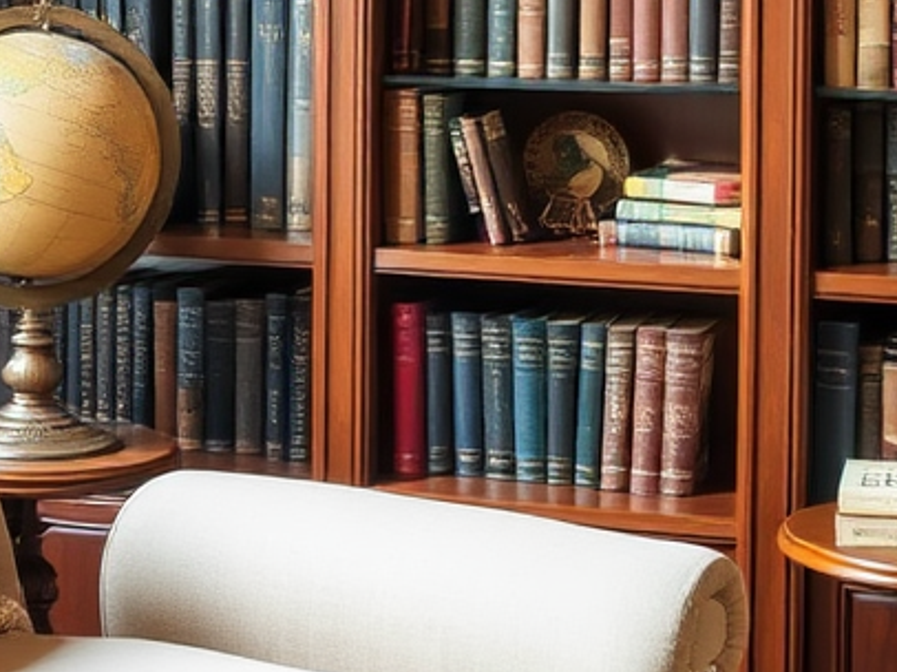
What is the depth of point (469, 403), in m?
3.801
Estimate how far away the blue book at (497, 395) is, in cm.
378.7
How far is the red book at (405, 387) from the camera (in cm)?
381.2
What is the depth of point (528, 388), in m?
3.766
